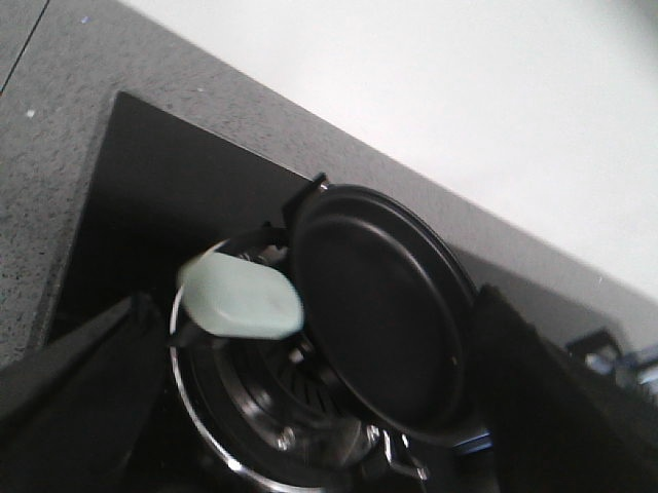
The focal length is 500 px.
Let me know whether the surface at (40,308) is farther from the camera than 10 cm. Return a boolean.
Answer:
true
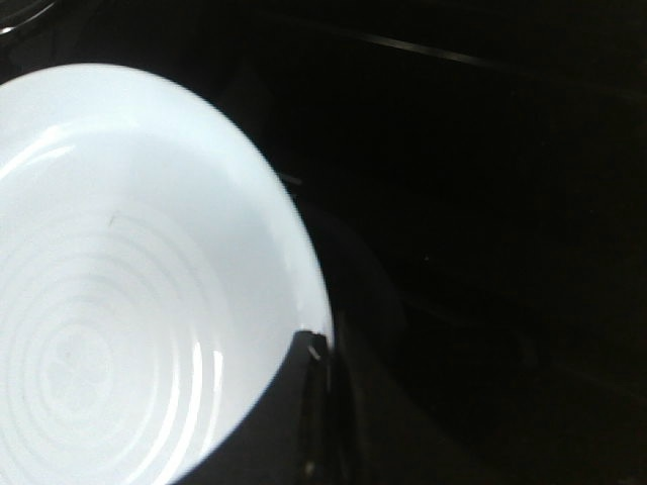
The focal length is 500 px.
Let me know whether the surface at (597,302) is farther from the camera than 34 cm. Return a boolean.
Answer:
false
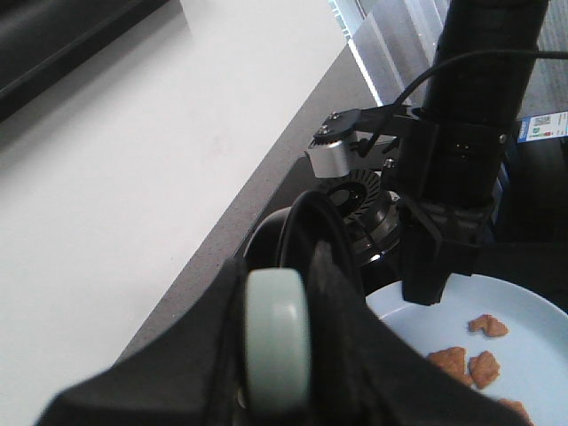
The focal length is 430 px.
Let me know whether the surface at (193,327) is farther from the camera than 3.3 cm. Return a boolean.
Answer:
true
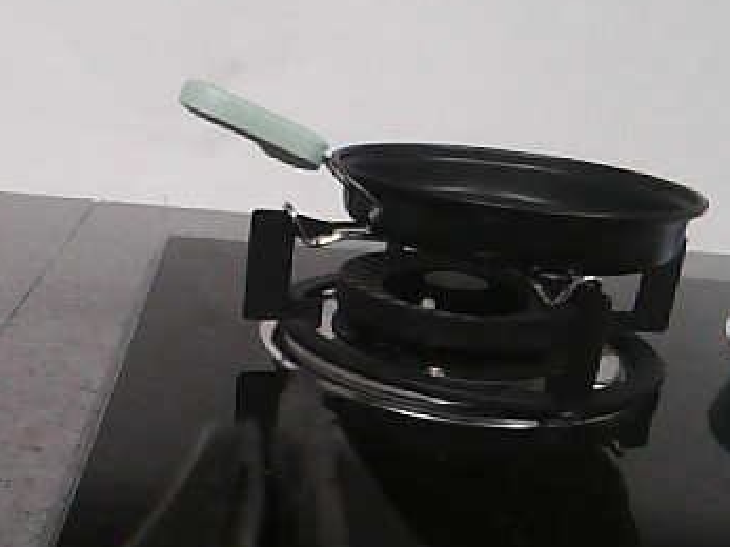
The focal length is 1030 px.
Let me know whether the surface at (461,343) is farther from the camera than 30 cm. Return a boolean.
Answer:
true
